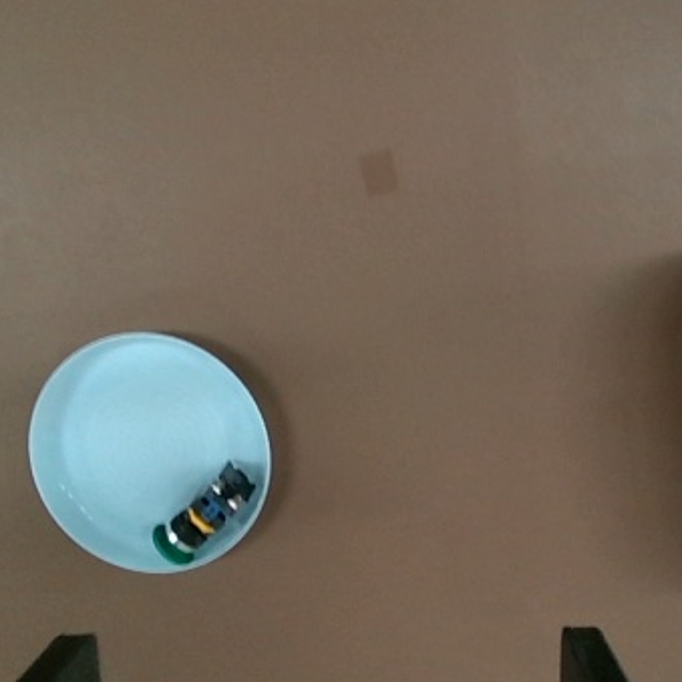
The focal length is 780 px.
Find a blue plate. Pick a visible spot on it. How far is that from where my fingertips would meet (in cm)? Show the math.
Where the fingertips would meet: at (335, 643), depth ~ 16.4 cm
Blue plate: at (119, 441), depth ~ 59.7 cm
Forward = object depth - fingertip depth = 59.7 - 16.4 = 43.3 cm
Right of the fingertips ~ -19.3 cm
Down from the fingertips ~ 0.9 cm
Distance = sqrt(forward**2 + right**2 + down**2) = sqrt(43.3**2 + (-19.3)**2 + 0.9**2) = 47.4 cm
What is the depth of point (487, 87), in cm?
54.0
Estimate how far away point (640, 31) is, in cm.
52.7
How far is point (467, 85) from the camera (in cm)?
54.1
